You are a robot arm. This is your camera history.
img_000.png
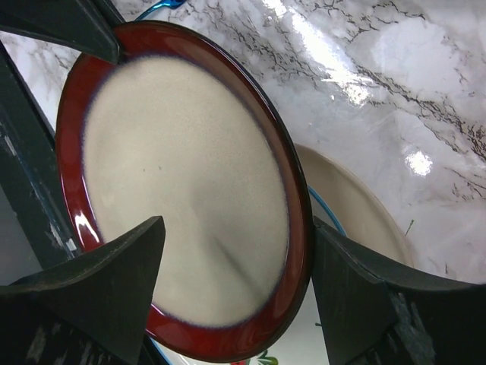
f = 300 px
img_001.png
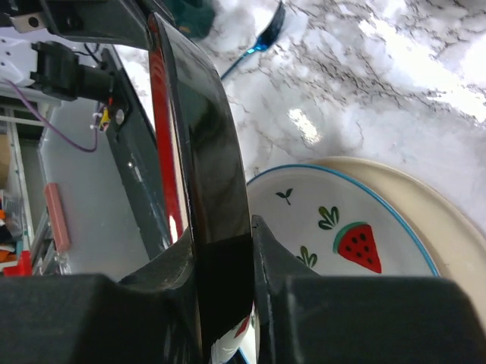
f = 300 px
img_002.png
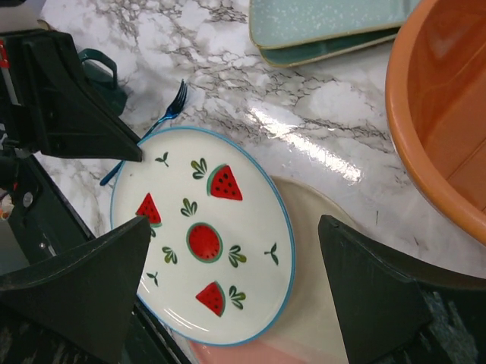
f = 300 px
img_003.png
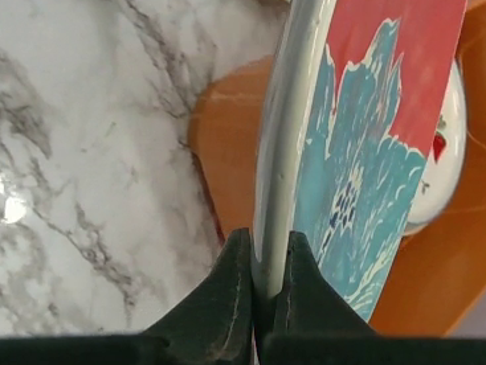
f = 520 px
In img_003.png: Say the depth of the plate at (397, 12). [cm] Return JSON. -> {"result_cm": 19.7}
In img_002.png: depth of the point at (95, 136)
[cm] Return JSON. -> {"result_cm": 27.1}
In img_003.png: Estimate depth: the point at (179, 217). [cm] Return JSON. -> {"result_cm": 45.5}
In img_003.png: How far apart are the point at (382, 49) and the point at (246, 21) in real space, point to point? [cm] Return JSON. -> {"result_cm": 28.9}
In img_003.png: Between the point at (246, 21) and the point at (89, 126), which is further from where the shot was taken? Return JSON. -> {"result": "point at (246, 21)"}
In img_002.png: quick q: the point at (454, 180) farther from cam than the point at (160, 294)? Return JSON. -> {"result": false}
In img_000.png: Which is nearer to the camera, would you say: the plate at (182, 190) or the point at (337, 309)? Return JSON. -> {"result": "point at (337, 309)"}
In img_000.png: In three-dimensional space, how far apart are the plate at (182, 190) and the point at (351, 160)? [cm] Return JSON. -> {"result_cm": 13.5}
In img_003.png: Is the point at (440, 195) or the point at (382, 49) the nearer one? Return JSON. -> {"result": "point at (382, 49)"}
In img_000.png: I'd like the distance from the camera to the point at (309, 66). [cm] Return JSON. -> {"result_cm": 24.1}
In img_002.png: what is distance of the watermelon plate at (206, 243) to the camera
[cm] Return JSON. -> {"result_cm": 28.1}
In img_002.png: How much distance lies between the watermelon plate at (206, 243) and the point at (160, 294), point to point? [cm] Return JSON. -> {"result_cm": 8.6}
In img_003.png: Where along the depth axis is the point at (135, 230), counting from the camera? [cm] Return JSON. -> {"result_cm": 43.0}
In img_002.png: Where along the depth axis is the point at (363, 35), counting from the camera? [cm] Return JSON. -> {"result_cm": 27.9}
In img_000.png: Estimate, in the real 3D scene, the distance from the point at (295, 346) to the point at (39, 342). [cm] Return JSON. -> {"result_cm": 18.2}
